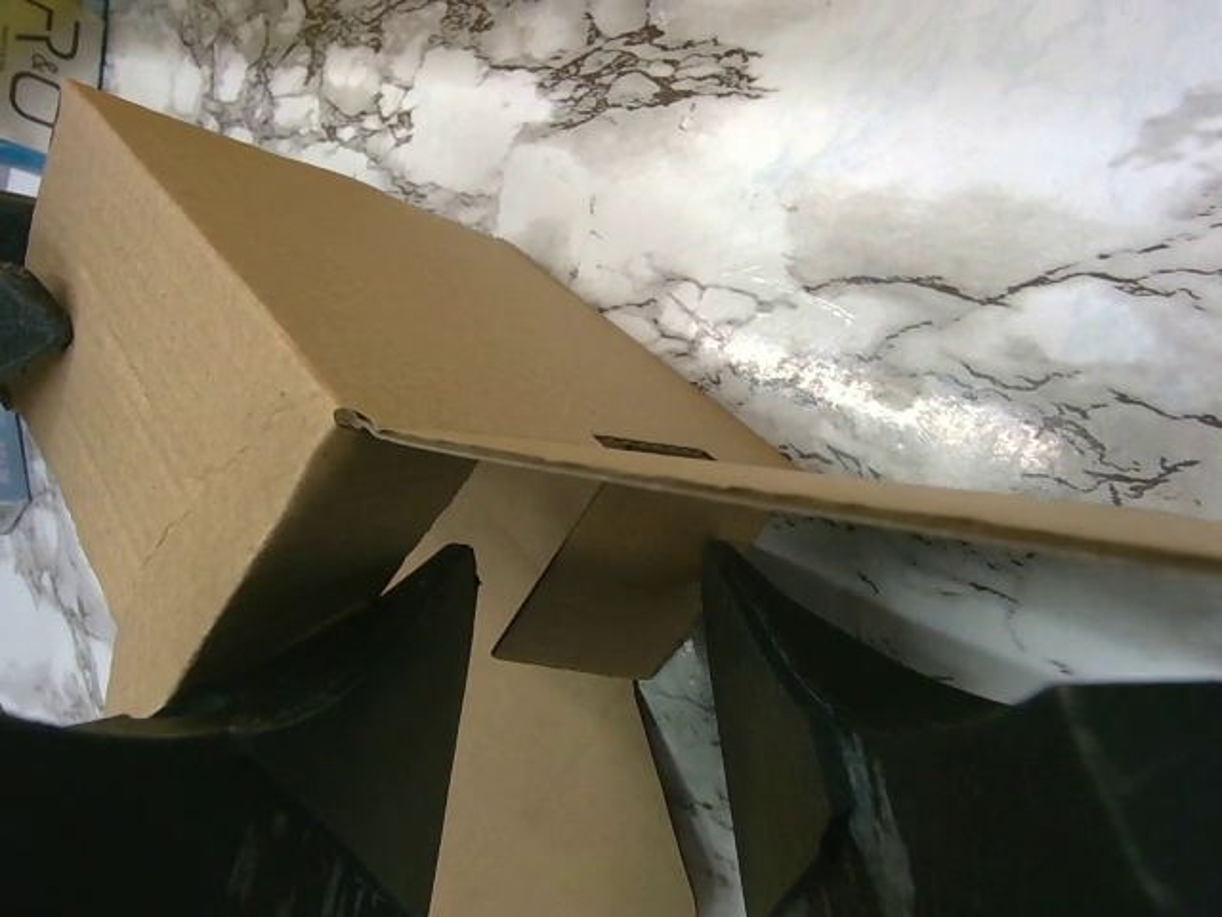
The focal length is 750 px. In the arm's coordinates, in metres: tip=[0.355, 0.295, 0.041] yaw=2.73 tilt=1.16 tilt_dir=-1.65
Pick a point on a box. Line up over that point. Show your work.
Box: at (316, 383)
Where the gripper would land: (585, 561)
Offset right in the image ≈ 0.024 m (measured parallel to the ground, though from here the point appears left of the landing spot)
Offset up in the image ≈ 0.015 m
Image right, in the arm's axes = (cos(yaw), sin(yaw)) = (cos(2.73), sin(2.73)) = (-0.916, 0.400)
Image up, in the arm's axes = (-sin(yaw), cos(yaw)) = (-0.400, -0.916)
Move = offset right × image right + offset up × image up = 0.024 × (-0.916, 0.400) + 0.015 × (-0.400, -0.916) = (-0.028, -0.004) m
Goal = tip + move = (0.355, 0.295) + (-0.028, -0.004) = (0.327, 0.291) m
Length of the move = √((-0.028)² + (-0.004)²) = 0.028 m
Lined up to begin with (within 0.02 m)? 0.028 ≥ 0.02, so no
